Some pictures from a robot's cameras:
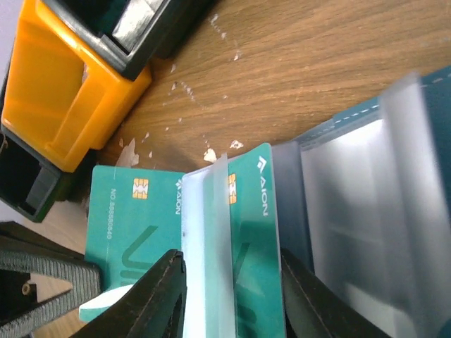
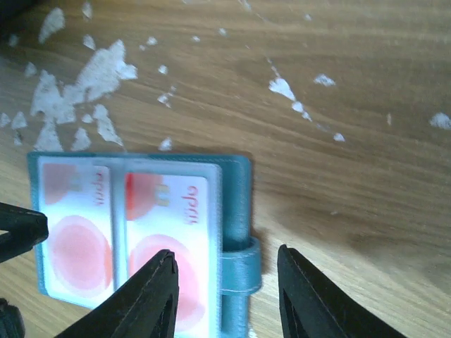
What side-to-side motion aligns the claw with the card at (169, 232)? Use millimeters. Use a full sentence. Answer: The TCP must translate sideways to align with the card at (169, 232), by 30 millimeters to the left.
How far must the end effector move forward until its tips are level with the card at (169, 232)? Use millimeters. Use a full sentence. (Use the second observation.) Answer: In the gripper's forward direction, the gap from the tips to the card at (169, 232) measures 42 millimeters.
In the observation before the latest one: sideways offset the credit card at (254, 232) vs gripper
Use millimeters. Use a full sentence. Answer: To line the gripper up with the credit card at (254, 232), it needs to move 8 millimeters to the right.
